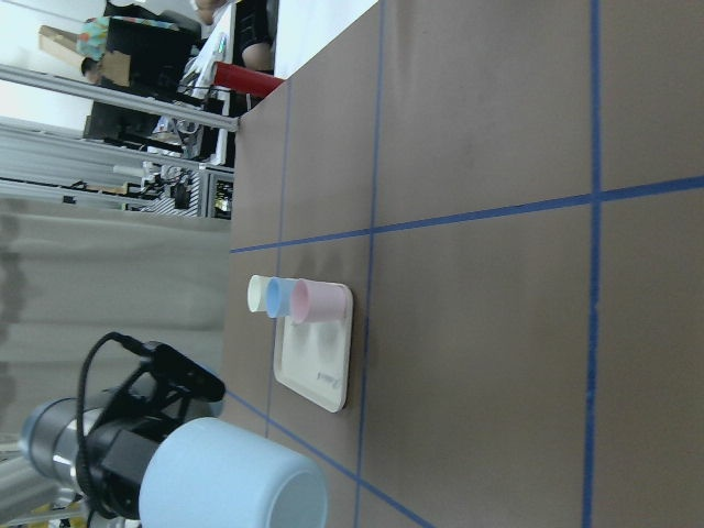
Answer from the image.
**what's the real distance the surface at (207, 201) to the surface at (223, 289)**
36.8 cm.

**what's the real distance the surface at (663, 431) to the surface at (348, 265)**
55.9 cm.

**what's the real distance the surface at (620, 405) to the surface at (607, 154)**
22.8 cm.

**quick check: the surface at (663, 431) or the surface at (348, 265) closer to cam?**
The surface at (663, 431).

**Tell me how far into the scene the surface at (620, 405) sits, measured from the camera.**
44.4 cm.

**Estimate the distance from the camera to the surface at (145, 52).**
208.7 cm.

